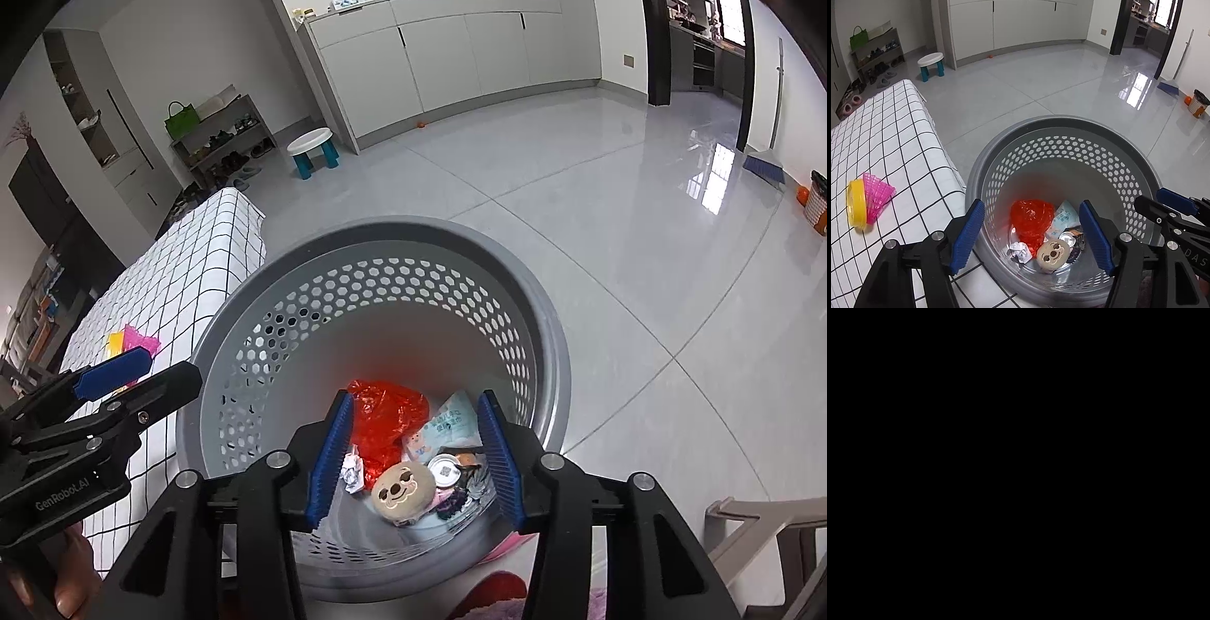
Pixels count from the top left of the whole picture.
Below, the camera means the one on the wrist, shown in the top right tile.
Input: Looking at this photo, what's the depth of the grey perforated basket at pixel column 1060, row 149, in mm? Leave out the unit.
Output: 310
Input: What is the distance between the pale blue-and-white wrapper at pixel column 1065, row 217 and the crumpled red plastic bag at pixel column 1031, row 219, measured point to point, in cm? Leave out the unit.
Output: 9.7
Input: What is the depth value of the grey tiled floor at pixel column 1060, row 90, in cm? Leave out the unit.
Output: 118.2
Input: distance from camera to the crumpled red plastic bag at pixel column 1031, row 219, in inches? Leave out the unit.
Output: 12.8
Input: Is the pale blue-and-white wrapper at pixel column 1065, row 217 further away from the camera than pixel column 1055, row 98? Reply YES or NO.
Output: NO
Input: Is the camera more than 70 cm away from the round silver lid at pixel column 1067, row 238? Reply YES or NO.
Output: NO
